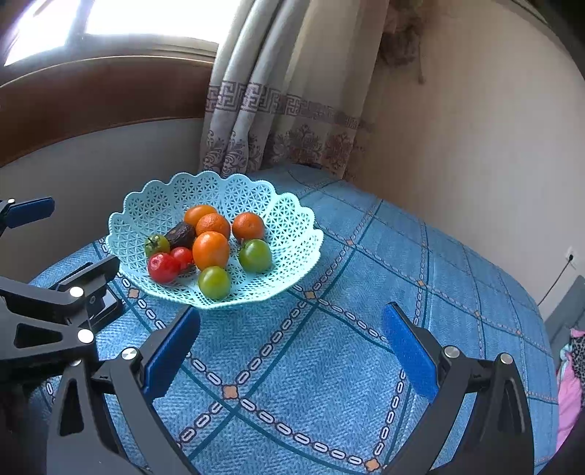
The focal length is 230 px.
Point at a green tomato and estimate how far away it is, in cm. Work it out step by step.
Pixel: (255, 256)
Endpoints: (238, 255), (271, 255)
Span in pixels = 271 - 238 = 33 px
Real span ~ 3.3 cm
Depth = focal length * real span / span in pixels = 230 * 3.3 / 33 = 23.0 cm
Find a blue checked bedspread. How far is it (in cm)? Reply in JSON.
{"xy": [295, 381], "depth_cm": 15.3}
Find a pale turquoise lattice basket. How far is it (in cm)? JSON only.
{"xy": [153, 210], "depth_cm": 23.1}
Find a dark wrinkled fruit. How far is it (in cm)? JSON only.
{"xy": [181, 236], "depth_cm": 21.5}
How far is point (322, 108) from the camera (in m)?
0.551
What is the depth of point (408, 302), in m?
0.257
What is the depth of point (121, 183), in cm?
28.8
